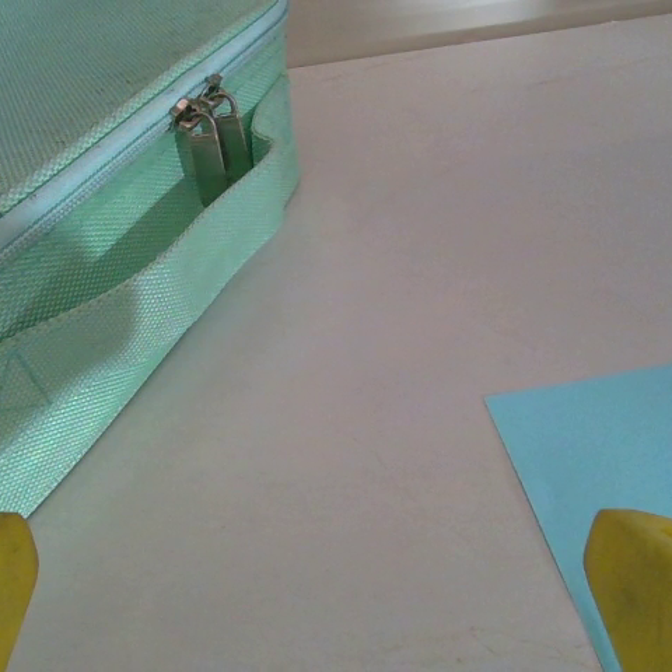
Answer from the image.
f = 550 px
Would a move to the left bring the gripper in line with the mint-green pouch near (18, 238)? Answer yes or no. yes
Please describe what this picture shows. The picture shows a mint-green zippered fabric case and a flat blue sheet on a pale surface, with two yellow gripper fingertips at the lower corners.
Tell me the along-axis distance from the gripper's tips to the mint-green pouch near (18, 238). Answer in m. about 0.061 m
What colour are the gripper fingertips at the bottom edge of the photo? The gripper fingertips are yellow.
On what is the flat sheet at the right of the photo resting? On a pale, flat surface.
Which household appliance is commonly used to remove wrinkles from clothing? A clothes iron.
